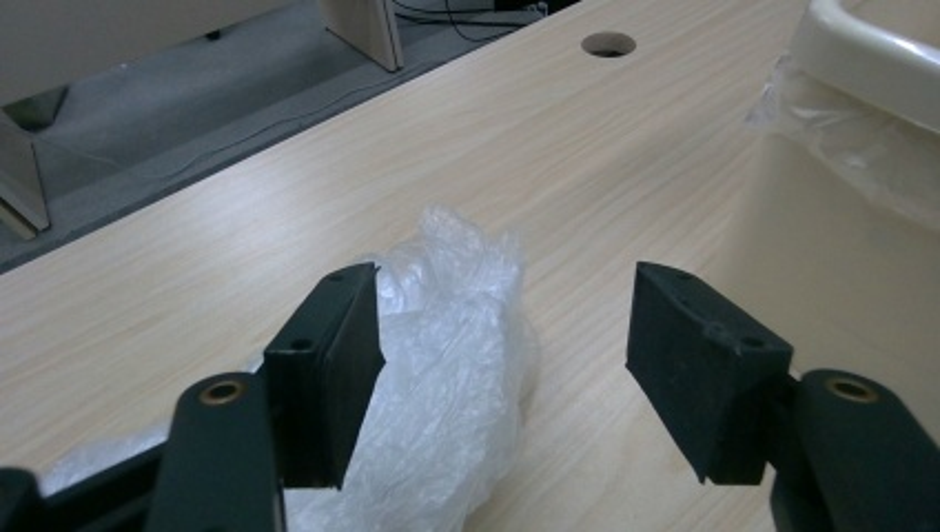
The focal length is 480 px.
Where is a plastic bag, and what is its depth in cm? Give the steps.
Position in the image: (872, 149)
Edges: (840, 179), (876, 110)
Apparent size = sqrt((876 - 840)^2 + (179 - 110)^2) = 78 px
Physical size: about 2.4 cm
Depth = focal length * physical size / apparent size = 480 * 2.4 / 78 = 14.8 cm
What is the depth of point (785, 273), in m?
0.211
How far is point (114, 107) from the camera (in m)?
1.795
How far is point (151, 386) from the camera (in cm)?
25.8
